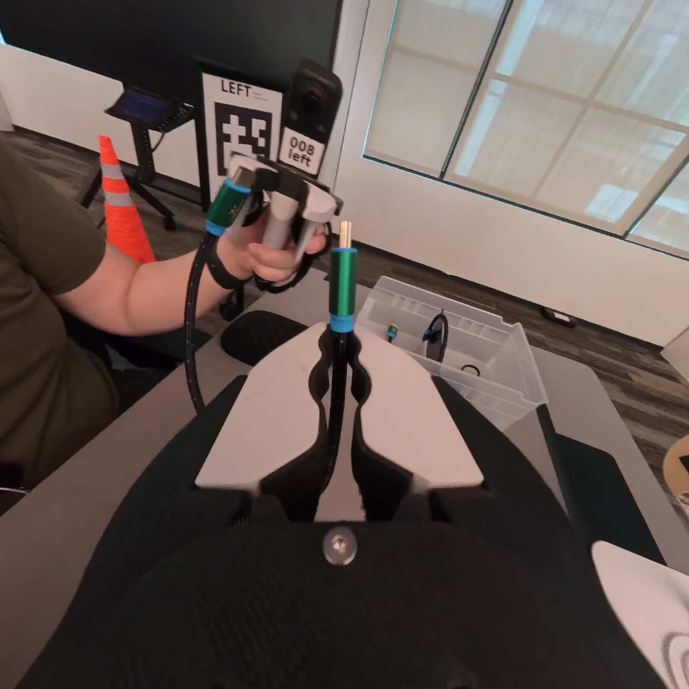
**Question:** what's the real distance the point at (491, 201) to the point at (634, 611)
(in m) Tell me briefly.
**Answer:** About 2.72 m.

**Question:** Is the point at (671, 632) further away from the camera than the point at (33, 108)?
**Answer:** No

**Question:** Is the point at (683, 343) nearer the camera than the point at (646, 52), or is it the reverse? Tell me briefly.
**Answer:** Pretty sure it's the point at (646, 52).

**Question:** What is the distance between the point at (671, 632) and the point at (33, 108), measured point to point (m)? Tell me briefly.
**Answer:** ~5.19 m

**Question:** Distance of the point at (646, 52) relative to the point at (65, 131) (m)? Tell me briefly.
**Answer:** They're about 4.96 m apart.

